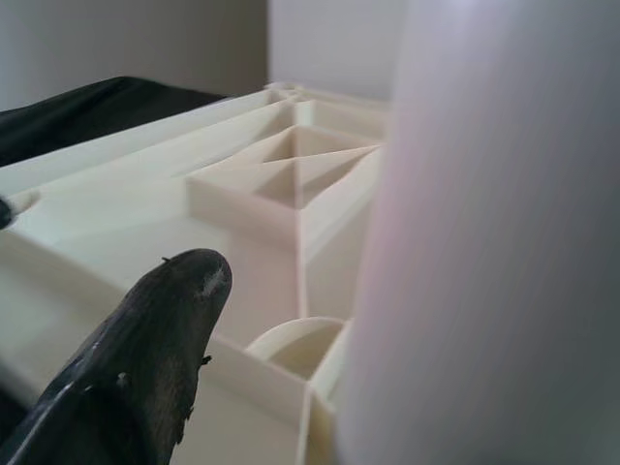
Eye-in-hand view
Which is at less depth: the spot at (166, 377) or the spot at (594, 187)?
spot at (166, 377)
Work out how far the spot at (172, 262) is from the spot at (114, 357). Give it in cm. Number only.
2.8
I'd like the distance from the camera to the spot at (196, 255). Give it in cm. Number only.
9.3
